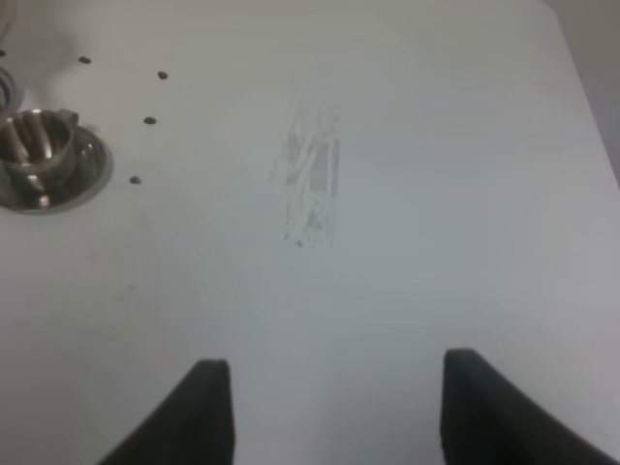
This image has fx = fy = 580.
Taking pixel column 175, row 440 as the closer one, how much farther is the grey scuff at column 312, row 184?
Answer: 9 inches.
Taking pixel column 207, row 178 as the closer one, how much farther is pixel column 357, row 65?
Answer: 3 inches.
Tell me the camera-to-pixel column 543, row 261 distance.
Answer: 12 inches.
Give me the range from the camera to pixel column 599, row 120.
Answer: 14 inches.
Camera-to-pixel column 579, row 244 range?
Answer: 12 inches.
